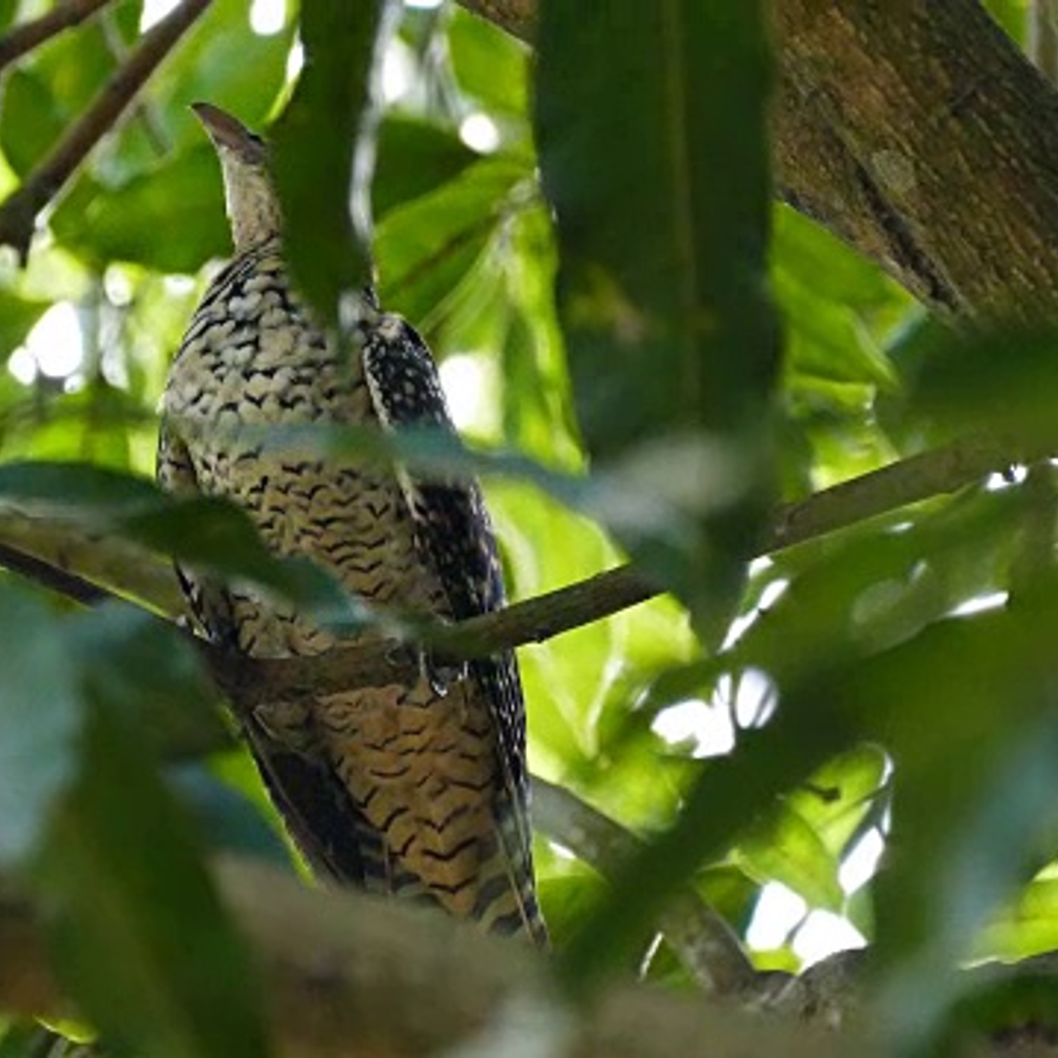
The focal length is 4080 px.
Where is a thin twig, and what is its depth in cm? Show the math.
Pixel: (586, 595)
Opposite edges: (233, 700), (991, 462)
Size in pixels = sqrt((991 - 233)^2 + (700 - 462)^2) = 794 px
Actual size: about 32.4 cm
Distance = focal length * actual size / size in pixels = 4080 * 32.4 / 794 = 166.5 cm
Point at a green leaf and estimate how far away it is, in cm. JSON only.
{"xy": [166, 527], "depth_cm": 131.2}
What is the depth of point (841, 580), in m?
1.229
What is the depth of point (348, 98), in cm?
136.7
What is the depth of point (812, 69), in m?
1.706
